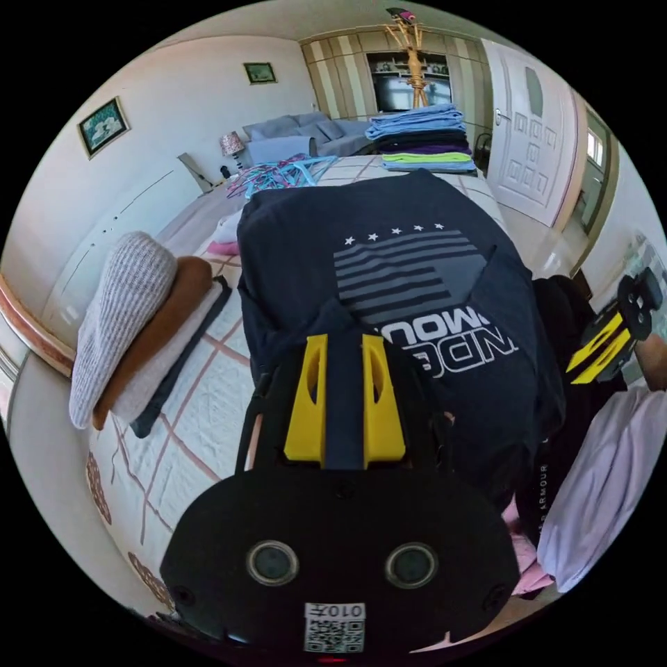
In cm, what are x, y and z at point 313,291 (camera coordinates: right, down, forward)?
(-4.1, -9.0, 35.2)

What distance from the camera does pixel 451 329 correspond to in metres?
0.26

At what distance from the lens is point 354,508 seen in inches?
1.65

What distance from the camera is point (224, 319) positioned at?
1.260 feet

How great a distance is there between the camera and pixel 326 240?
42.1 cm

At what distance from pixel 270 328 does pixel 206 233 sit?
2.785ft

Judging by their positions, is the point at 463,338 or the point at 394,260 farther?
the point at 394,260

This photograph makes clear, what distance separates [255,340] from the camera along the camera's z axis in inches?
12.41

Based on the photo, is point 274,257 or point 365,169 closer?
point 274,257

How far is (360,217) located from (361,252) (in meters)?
0.16

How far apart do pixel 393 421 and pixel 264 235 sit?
0.50 meters

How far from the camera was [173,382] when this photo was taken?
326 millimetres

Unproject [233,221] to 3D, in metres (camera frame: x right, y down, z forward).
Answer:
(-0.320, -0.373, 0.497)

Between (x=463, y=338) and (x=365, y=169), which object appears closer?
(x=463, y=338)

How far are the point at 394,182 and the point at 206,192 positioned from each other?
1970mm

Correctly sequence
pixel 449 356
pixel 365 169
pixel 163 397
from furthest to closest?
pixel 365 169 > pixel 163 397 > pixel 449 356

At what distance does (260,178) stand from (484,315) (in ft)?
3.73

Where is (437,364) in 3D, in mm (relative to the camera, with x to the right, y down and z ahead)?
(138, 33, 244)

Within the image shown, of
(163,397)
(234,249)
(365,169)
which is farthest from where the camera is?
(365,169)

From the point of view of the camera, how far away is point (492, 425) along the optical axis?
19.2cm

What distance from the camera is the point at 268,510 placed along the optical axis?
40 mm

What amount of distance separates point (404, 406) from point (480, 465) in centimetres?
22.2

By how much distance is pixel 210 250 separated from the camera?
0.55m
